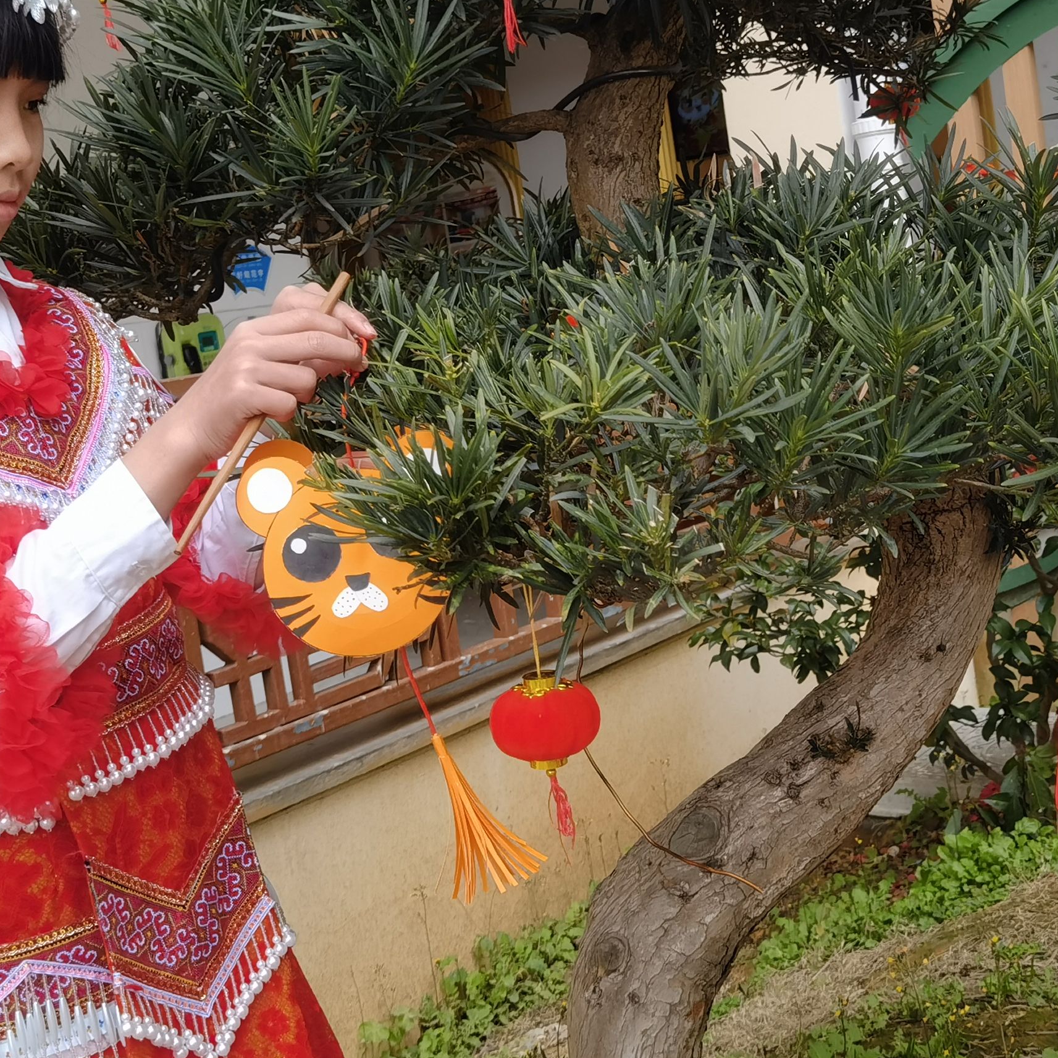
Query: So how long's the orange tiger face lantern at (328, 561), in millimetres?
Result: About 128 millimetres
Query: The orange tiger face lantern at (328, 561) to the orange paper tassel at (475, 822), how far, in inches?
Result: About 8.8 inches
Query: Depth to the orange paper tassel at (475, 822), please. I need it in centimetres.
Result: About 135.3 centimetres
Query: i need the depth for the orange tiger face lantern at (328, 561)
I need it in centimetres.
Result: About 121.4 centimetres
